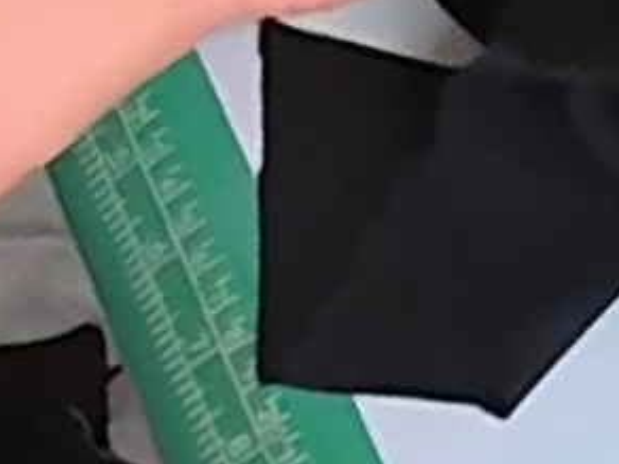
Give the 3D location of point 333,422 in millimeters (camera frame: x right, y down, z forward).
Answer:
(5, 41, 366)

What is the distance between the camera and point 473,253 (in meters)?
0.371

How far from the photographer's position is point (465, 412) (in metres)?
0.363

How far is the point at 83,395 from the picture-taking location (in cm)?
97.3

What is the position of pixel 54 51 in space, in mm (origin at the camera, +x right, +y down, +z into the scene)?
(-51, -36, 336)

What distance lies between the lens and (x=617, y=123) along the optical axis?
0.354 meters

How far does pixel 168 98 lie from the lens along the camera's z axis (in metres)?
0.395

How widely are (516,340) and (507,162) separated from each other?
4.0 centimetres

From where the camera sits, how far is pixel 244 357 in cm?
37.5

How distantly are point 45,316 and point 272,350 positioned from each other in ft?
2.135

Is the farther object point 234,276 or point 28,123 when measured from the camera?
point 234,276

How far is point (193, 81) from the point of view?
0.391 meters

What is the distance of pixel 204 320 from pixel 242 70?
2.32 inches

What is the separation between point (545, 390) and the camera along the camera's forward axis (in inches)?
14.29

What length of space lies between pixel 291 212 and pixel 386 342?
0.038 m

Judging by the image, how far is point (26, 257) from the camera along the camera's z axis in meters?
1.007

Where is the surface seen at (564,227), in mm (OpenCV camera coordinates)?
(56, -1, 372)

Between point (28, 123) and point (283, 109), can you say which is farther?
point (283, 109)

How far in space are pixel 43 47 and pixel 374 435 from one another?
0.108 meters

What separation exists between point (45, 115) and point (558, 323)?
11.8 centimetres
